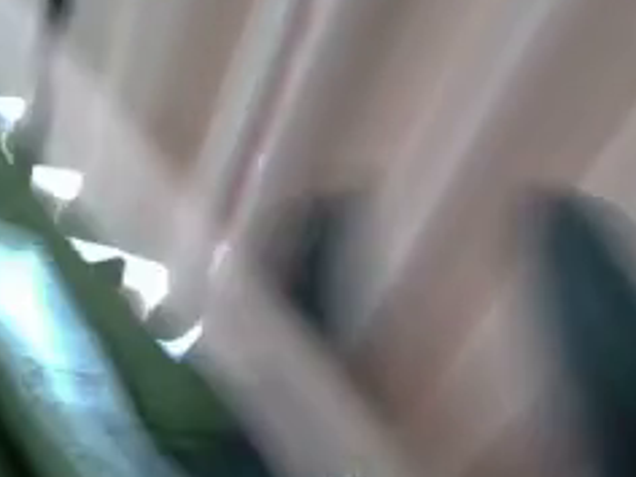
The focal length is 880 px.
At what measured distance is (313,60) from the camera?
0.804 m

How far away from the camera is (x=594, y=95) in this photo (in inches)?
25.63

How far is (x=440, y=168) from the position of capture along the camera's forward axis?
0.774 m

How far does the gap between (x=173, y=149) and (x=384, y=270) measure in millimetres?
297

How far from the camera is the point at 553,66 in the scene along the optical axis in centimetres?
66.1

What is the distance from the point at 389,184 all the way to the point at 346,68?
0.115 metres

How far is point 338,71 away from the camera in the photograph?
0.792 m

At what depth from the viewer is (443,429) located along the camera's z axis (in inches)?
36.42

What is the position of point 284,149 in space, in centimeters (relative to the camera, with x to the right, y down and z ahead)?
(-3.1, -8.9, 88.9)

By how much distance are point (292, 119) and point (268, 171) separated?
8.2cm

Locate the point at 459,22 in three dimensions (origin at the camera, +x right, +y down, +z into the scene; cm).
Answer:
(11.4, -17.1, 69.2)

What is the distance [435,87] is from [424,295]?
8.63 inches

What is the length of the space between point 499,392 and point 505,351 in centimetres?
4.5

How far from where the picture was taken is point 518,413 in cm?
84.8

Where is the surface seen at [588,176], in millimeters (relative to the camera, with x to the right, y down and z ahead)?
(217, -49, 686)

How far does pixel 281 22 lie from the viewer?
0.806 metres

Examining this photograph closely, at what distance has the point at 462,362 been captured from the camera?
0.858 m
